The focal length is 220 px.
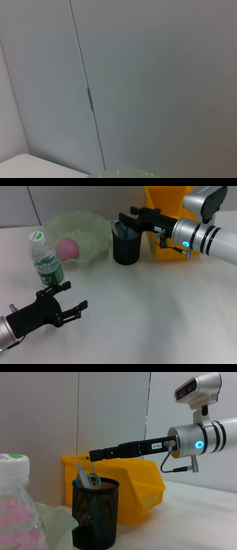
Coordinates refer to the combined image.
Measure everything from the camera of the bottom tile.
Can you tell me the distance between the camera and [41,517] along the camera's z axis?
1.272 ft

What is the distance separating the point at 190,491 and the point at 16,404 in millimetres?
588

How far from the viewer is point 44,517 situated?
1.269ft

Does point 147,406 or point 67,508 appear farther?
point 147,406

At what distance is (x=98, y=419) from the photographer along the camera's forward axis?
64.1 centimetres

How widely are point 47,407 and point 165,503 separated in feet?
1.278

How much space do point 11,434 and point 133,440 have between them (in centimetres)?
48.6

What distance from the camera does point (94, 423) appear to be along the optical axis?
62.9 cm

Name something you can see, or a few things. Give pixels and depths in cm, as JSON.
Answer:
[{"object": "scissor handles", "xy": [88, 479], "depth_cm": 39.8}, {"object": "bin", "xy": [137, 483], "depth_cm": 57.6}, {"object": "holder", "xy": [95, 514], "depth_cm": 36.1}]

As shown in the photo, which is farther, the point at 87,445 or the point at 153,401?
the point at 153,401

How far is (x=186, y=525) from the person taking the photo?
0.489 meters

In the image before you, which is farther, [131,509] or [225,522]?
[225,522]

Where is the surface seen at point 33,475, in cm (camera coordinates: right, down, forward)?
(-17.3, 2.9, 47.9)

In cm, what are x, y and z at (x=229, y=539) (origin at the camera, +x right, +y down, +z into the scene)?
(21.9, 14.9, 43.8)

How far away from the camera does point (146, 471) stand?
0.563m

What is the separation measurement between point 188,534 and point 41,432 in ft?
1.196

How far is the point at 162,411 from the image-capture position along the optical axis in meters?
0.864

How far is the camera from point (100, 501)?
357 millimetres
